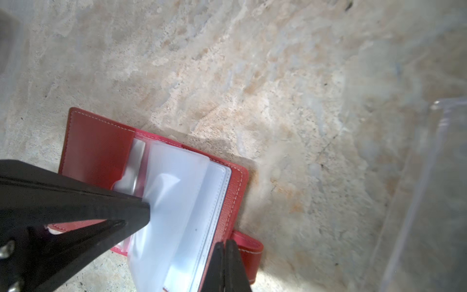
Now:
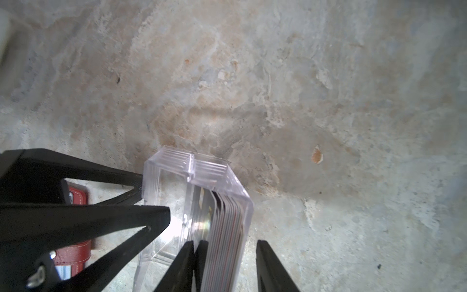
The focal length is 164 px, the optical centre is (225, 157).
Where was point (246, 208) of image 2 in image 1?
moved
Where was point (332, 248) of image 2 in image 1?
out of view
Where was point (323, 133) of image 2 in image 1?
out of view
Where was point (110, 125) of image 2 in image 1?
[319, 72]
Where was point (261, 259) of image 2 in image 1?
on the gripper
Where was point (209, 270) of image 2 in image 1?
moved
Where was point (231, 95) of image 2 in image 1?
out of view
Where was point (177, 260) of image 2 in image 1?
on the gripper
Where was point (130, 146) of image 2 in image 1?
[353, 104]
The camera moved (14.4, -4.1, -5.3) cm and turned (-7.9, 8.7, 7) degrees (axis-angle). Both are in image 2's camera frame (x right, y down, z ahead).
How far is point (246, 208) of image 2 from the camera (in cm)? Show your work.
In image 1: it moved, so can't triangulate
Depth ≈ 7.1 cm
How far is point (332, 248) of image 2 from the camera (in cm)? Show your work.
In image 1: out of view, so can't triangulate
Depth ≈ 13.1 cm
